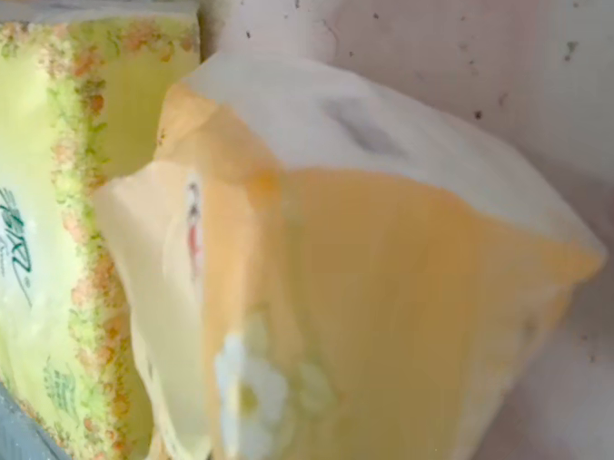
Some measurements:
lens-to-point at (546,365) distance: 13.7 cm
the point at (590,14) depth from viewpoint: 10.8 cm
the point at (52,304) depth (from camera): 17.9 cm
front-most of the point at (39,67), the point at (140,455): The point at (39,67)
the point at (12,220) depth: 18.2 cm
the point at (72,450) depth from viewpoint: 19.7 cm
